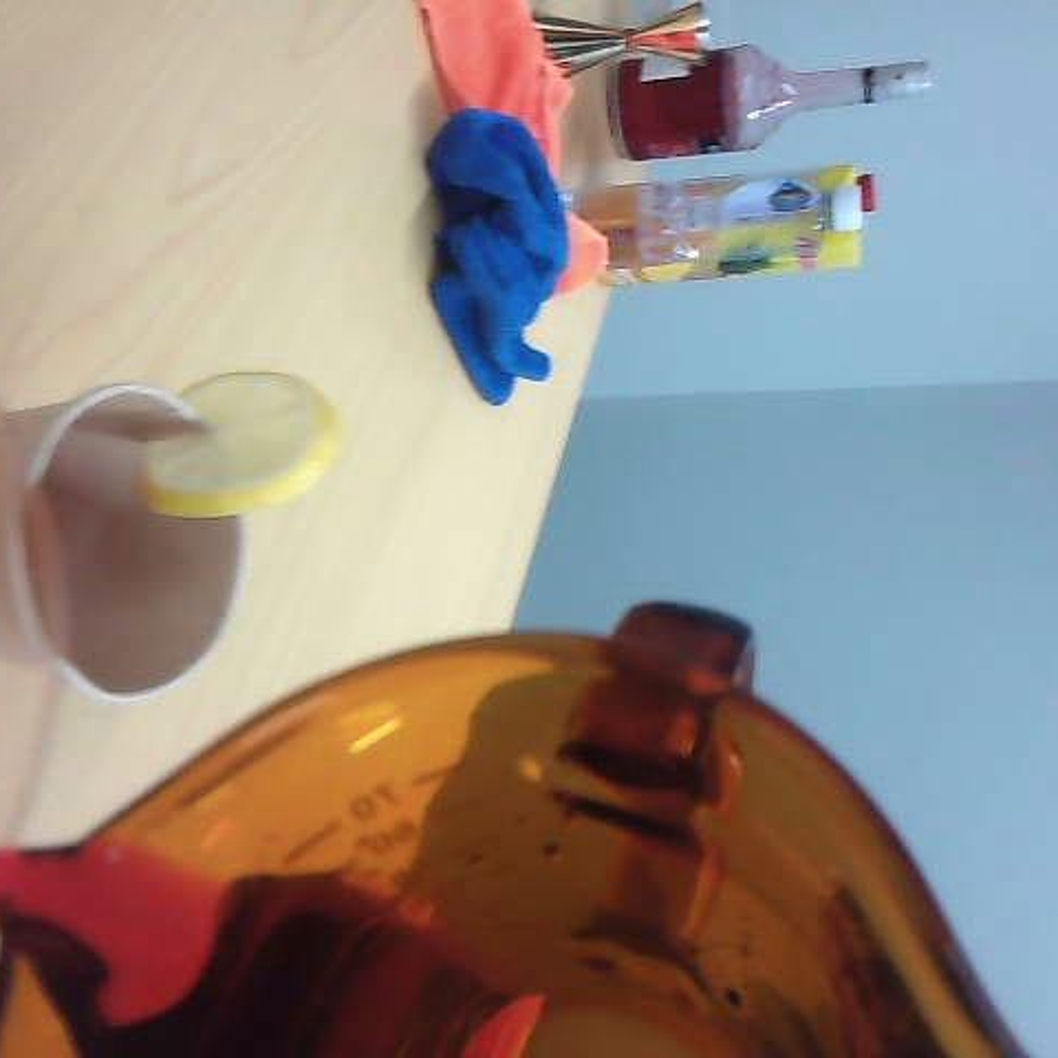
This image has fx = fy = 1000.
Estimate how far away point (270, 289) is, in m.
0.44
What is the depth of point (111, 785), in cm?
35.6
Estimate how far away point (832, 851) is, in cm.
7.0
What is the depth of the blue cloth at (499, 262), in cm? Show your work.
Actual span ≈ 17.4 cm
Edges: (495, 112), (504, 401)
Span in the image = √((504 - 495)² + (401 - 112)²) = 289 px
Depth = focal length · actual span / span in the image = 1000 · 17.4 / 289 = 60.2 cm
